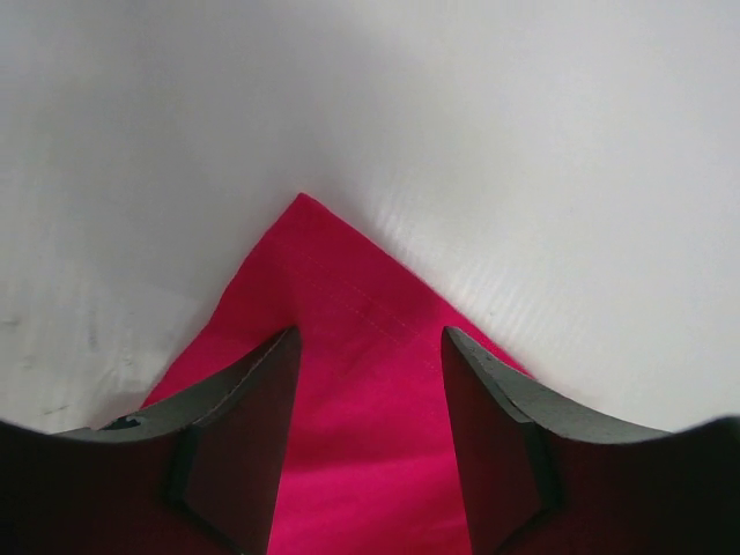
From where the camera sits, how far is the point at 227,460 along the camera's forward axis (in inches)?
3.16

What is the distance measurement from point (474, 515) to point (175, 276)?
0.342ft

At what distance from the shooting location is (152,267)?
0.434ft

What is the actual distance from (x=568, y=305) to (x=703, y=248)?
6.6cm

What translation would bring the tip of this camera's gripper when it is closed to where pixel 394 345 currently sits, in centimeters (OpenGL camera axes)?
(0.9, -0.4, -0.7)

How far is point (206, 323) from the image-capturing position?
142mm

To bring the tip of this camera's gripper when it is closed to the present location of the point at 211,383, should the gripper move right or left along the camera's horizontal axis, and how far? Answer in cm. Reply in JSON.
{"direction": "left", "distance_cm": 3.3}

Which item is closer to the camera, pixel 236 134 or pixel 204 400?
pixel 204 400

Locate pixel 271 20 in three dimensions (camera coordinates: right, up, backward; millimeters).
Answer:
(-26, 69, -117)

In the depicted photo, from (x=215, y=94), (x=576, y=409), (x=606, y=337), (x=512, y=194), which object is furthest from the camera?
(x=606, y=337)

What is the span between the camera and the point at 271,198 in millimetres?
133

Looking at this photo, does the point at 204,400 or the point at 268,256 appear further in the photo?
the point at 268,256

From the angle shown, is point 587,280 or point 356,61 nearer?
point 356,61

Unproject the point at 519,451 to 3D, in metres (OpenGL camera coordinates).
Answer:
(0.023, -0.026, -0.071)

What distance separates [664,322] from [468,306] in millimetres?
98

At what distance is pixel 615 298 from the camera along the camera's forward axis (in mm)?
184

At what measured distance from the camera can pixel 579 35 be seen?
0.14 metres

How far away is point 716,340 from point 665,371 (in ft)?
0.10

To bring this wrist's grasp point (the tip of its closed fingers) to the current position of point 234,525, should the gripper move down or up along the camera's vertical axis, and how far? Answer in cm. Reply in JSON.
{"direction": "down", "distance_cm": 2.8}

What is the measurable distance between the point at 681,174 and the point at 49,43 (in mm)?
205

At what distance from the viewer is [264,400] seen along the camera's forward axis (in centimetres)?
10.6

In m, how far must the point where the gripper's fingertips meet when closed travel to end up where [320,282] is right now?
0.02

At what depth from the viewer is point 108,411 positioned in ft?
0.48

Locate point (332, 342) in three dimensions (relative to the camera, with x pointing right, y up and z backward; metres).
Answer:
(-0.013, -0.019, -0.151)

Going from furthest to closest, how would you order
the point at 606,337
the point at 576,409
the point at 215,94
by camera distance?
the point at 606,337 → the point at 215,94 → the point at 576,409

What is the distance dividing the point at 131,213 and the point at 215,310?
0.04m

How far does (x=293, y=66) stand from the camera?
0.401 feet
